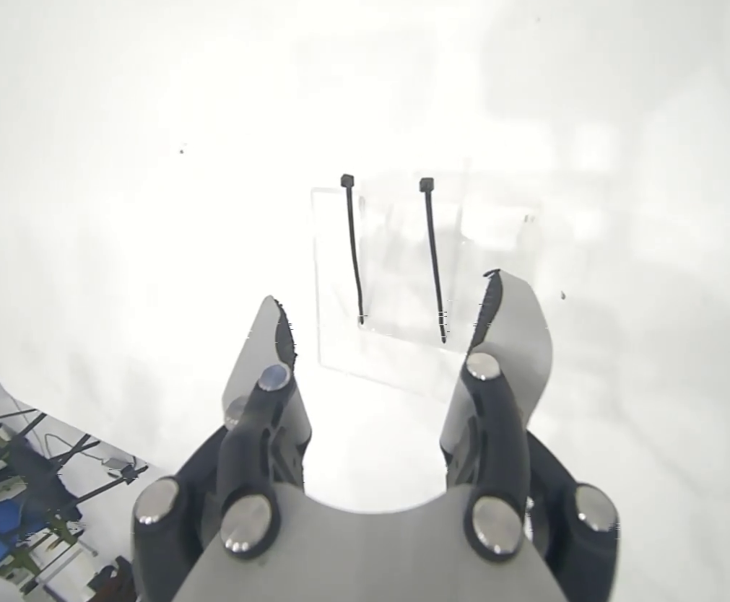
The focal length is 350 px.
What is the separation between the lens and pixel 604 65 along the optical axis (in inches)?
4.49

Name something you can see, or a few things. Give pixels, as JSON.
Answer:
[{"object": "clear holder", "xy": [391, 348]}]

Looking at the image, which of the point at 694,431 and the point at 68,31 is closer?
the point at 694,431

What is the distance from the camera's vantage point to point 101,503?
295.6 cm

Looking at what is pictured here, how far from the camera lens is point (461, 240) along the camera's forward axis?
0.160m

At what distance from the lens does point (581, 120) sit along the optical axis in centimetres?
12.3

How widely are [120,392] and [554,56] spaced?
49.2 cm

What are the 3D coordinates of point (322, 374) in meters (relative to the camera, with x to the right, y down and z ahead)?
(-0.028, 0.052, 0.237)

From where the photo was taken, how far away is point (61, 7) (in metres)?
0.213

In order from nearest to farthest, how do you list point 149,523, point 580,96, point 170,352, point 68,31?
point 149,523 < point 580,96 < point 68,31 < point 170,352

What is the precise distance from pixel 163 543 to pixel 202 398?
28.6 cm

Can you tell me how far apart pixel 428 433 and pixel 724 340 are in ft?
0.506

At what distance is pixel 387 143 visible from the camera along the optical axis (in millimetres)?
159

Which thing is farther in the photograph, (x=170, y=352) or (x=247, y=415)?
(x=170, y=352)

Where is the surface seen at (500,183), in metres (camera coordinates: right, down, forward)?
(0.063, -0.054, 0.143)

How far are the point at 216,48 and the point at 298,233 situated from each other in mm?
106

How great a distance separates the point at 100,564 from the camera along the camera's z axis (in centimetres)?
388.5

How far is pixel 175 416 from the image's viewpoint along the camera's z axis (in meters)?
0.357
